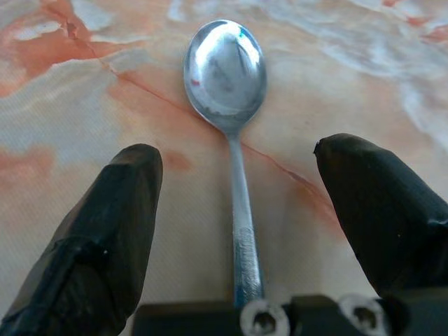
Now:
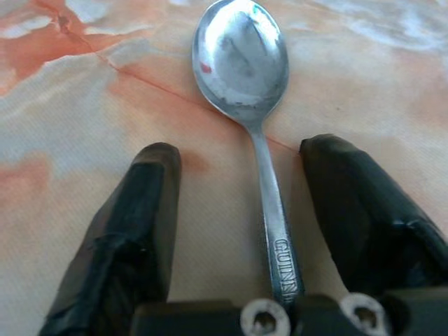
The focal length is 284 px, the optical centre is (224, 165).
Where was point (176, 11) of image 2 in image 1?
[173, 26]
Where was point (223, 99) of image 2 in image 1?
[208, 108]
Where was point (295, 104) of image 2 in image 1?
[269, 116]
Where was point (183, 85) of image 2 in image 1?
[174, 93]
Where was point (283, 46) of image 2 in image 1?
[263, 67]
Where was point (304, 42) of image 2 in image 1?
[283, 62]
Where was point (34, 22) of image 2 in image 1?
[45, 27]
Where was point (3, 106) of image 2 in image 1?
[14, 101]
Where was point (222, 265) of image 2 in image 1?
[195, 246]
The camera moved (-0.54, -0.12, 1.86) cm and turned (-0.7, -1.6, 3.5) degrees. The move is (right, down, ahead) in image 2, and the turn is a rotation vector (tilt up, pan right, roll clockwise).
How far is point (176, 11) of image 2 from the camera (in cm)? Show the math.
Same point in image 1: (173, 26)
Lens distortion: small
With the camera's turn undone = (173, 26) rotated by (0.7, 1.6, -3.5) degrees = (172, 26)
Parallax in y = 26 − 11 = 15 px
Pixels from centre = 26 − 165 = -139 px
Depth = (focal length × move down − pixels from centre × move ahead) ÷ parallax = (284 × (-0.12) − (-139) × 1.86) ÷ 15 = (-34.08 − (-258.54)) ÷ 15 = 224.46 ÷ 15 = 15.0 cm
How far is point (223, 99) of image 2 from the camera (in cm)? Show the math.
Same point in image 1: (208, 108)
Lens distortion: small
With the camera's turn undone = (208, 108) rotated by (0.7, 1.6, -3.5) degrees = (212, 105)
Parallax in x = 212 − 223 = -11 px
Pixels from centre = 212 − 224 = -12 px
Depth = (focal length × move right − pixels from centre × move ahead) ÷ parallax = (284 × (-0.54) − (-12) × 1.86) ÷ (-11) = (-153.36 − (-22.32)) ÷ (-11) = -131.04 ÷ (-11) = 11.9 cm
